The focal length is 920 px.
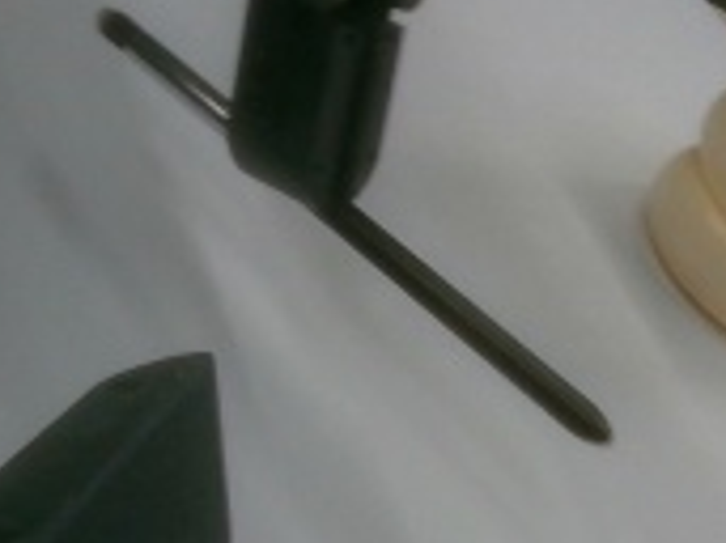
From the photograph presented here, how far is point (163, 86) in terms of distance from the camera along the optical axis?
0.931 feet

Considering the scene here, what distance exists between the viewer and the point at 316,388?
0.745 feet

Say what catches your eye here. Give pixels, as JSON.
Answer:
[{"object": "rod", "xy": [486, 349]}]

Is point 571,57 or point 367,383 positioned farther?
point 571,57

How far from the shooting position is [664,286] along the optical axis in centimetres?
32.8

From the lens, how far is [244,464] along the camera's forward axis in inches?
8.05

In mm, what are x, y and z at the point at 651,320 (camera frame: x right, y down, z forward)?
(100, 17, 308)

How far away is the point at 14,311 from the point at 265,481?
65 mm

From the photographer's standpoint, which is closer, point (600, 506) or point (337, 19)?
point (337, 19)

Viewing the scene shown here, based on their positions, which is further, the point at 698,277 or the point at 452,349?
the point at 698,277

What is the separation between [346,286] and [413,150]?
7.9 cm

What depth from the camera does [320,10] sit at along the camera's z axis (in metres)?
0.184

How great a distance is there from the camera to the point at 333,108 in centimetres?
19.2

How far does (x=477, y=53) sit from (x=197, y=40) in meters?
0.131

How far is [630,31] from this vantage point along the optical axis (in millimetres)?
487

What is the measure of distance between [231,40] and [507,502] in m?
0.179

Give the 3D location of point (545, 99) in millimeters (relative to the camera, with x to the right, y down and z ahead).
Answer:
(78, -72, 388)

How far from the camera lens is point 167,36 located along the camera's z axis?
11.91 inches
